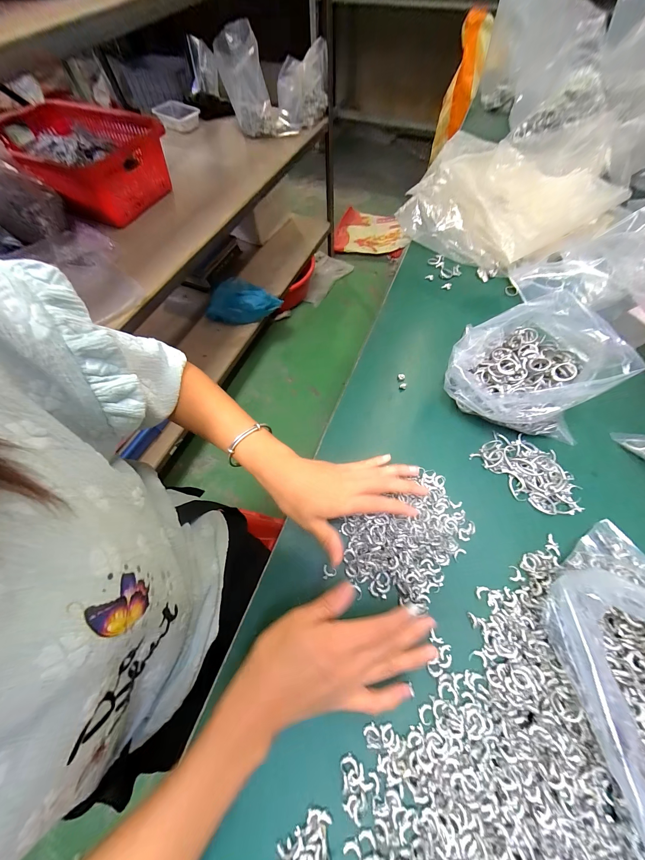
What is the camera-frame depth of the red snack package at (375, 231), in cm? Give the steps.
Opposite edges: (334, 234), (408, 240)
Actual span across the line of sight ≈ 41.8 cm
Span in the image = sqrt((408 - 334)^2 + (240 - 234)^2) = 74 px
Focal length ≈ 280 px
Depth = focal length * actual span / span in the image = 280 * 41.8 / 74 = 158.2 cm
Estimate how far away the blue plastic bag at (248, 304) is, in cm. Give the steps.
Opposite edges: (208, 303), (281, 302)
Actual span across the line of sight ≈ 28.9 cm
Span in the image = sqrt((281 - 208)^2 + (303 - 302)^2) = 73 px
Depth = focal length * actual span / span in the image = 280 * 28.9 / 73 = 110.8 cm
